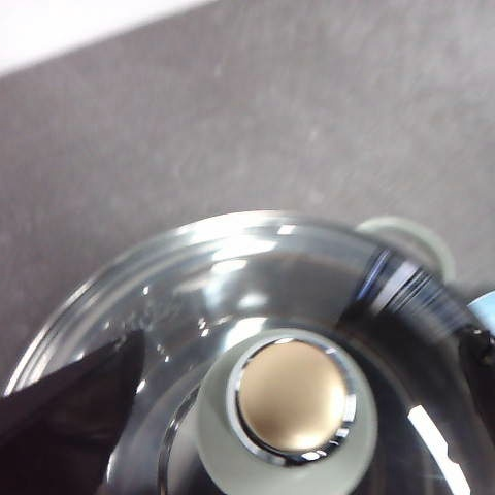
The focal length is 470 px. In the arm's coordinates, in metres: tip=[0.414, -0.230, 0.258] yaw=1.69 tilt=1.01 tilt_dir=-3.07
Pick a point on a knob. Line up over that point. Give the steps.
Knob: pixel (288, 411)
Going straight down, the gripper lands at: (294, 398)
Gap right in the picture ≈ -0.003 m
Gap up in the picture ≈ -0.005 m
Picture right, in the arm's axes = (cos(yaw), sin(yaw)) = (cos(1.69), sin(1.69)) = (-0.119, 0.993)
Picture up, in the arm's axes = (-sin(yaw), cos(yaw)) = (-0.993, -0.119)
Move = gap right · picture right + gap up · picture up = -0.003 · (-0.119, 0.993) + (-0.005) · (-0.993, -0.119) = (0.005, -0.002) m
Goal = tip + move = (0.414, -0.230) + (0.005, -0.002) = (0.419, -0.232) m
Distance to move = √(0.005² + (-0.002)²) = 0.005 m
Lined up already (within 0.02 m)? 0.005 < 0.02, so yes
